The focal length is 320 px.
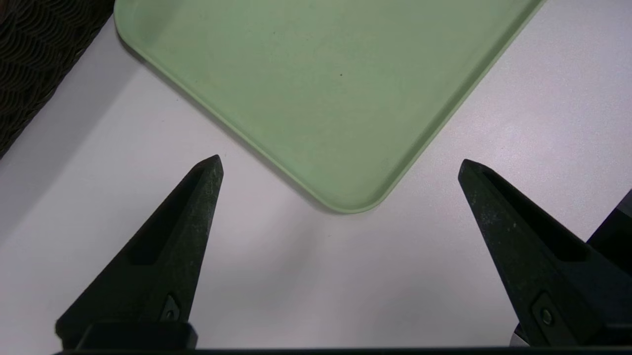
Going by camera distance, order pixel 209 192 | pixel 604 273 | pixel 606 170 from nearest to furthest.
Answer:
pixel 604 273 → pixel 209 192 → pixel 606 170

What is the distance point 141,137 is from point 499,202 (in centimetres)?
26.9

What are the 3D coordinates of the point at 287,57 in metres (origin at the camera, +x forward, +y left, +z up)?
(0.258, 0.023, 0.100)

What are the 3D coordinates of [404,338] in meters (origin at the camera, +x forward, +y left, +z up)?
(0.247, -0.069, -0.124)

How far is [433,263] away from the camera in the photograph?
0.25 meters

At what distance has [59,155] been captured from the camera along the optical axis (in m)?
0.27

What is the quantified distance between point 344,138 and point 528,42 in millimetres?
163

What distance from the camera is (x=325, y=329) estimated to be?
0.825 ft

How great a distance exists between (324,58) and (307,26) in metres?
0.03

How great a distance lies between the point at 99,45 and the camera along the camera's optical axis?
27.2 cm

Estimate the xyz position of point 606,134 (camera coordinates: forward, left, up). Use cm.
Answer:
(24.3, -22.4, 3.5)

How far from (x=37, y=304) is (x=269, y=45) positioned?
0.29 meters

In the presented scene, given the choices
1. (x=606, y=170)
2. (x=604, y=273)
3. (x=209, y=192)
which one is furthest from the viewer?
(x=606, y=170)

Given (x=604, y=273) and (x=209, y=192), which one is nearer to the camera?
(x=604, y=273)

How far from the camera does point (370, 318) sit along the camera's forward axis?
24.9 centimetres

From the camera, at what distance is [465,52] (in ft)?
0.82

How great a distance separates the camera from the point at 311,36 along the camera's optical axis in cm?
25.8

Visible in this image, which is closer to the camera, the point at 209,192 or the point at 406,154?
the point at 209,192

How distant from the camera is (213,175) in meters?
0.11

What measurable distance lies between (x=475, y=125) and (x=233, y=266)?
8.78 inches

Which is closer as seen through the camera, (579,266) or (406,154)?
(579,266)

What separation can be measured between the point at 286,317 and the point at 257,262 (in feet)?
0.16

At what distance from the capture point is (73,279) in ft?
0.87
